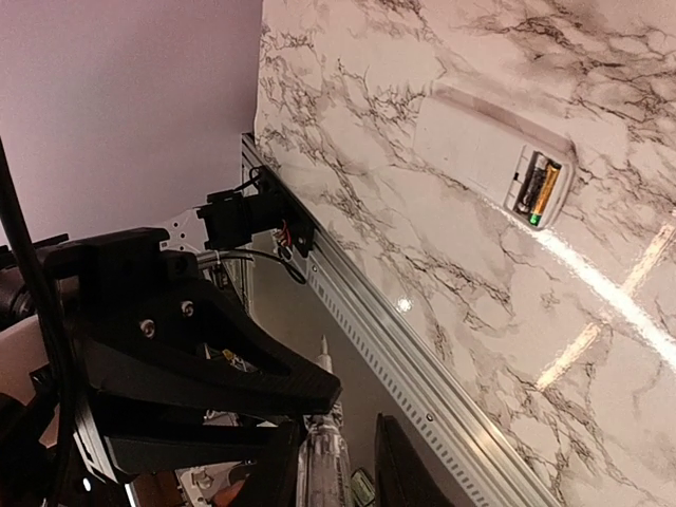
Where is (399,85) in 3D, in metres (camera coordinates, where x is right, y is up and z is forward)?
(0.064, 0.151, 0.304)

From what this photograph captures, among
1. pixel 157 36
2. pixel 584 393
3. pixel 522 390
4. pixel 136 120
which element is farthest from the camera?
pixel 136 120

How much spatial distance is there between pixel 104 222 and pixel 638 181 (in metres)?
0.82

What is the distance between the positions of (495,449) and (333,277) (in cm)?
31.3

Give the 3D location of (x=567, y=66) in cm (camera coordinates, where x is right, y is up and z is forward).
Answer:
(14.6, 11.3, 17.0)

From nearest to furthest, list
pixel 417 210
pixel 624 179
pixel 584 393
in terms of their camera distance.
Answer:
pixel 624 179
pixel 584 393
pixel 417 210

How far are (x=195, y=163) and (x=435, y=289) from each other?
1.800 feet

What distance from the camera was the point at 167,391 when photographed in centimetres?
9.3

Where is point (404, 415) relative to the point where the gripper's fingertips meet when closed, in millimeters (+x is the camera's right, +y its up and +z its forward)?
(95, -164, 344)

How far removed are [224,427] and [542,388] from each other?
0.25m

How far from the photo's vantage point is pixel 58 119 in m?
0.48

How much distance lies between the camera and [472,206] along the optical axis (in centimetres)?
27.3

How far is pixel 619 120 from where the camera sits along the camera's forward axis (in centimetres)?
15.3

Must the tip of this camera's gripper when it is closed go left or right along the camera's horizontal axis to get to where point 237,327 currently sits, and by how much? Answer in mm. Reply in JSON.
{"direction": "left", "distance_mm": 35}

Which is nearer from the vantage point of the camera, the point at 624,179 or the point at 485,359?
the point at 624,179

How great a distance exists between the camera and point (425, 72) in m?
0.27

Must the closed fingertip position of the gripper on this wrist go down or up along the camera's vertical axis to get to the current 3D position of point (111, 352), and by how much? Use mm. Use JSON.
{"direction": "up", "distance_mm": 22}

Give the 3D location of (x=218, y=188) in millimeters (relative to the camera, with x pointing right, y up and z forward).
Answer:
(-243, 136, 761)

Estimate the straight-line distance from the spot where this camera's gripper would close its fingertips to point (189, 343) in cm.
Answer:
6.6

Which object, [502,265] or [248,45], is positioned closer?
[502,265]

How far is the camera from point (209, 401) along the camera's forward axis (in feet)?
0.31

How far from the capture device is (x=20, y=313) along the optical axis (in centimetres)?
12.0

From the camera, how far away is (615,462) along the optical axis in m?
0.18

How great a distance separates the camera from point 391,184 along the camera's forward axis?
35.5 centimetres

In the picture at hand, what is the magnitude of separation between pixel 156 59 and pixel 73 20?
168mm

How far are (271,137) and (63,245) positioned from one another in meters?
0.52

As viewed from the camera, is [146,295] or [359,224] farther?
[359,224]
